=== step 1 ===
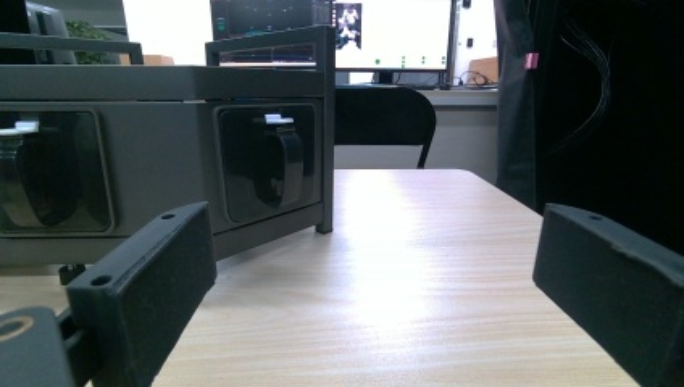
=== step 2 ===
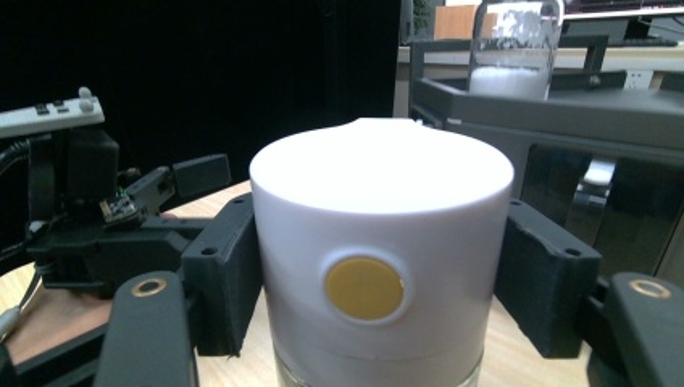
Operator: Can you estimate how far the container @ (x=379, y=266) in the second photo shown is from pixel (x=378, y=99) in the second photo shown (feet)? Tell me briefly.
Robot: About 5.4 ft.
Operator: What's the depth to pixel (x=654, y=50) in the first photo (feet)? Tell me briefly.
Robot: Somewhere near 3.5 ft.
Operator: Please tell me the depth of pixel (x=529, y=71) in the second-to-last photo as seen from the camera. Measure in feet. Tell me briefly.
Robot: Close to 4.1 ft.
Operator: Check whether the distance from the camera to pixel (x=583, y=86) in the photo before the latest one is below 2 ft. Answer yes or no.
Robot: No.
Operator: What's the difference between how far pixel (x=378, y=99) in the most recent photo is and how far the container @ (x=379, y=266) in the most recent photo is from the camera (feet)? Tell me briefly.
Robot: About 5.1 ft further away.
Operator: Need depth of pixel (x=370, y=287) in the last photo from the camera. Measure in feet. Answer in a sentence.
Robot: I'd estimate 0.2 ft.
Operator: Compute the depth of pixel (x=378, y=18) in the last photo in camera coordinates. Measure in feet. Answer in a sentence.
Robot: It's 4.9 ft away.
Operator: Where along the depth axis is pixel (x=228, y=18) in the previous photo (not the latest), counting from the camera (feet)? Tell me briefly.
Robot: Roughly 5.8 ft.
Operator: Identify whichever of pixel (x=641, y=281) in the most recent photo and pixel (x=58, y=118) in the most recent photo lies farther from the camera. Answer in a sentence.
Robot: Pixel (x=58, y=118) in the most recent photo sits farther back.
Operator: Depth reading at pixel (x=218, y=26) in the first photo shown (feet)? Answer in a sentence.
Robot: That's 5.8 ft.
